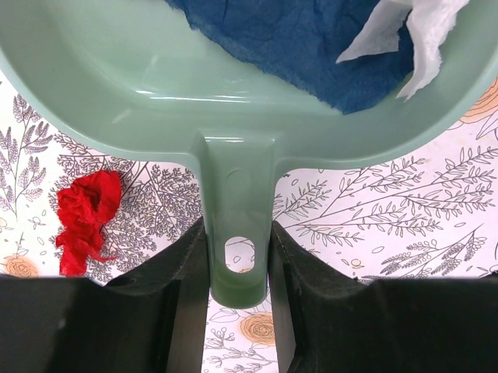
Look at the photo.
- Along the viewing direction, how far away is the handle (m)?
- approximately 0.109 meters
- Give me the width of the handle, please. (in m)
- approximately 0.025 meters
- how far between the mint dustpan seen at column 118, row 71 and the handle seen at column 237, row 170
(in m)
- approximately 0.061 meters
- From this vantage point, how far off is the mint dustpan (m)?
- approximately 0.117 meters
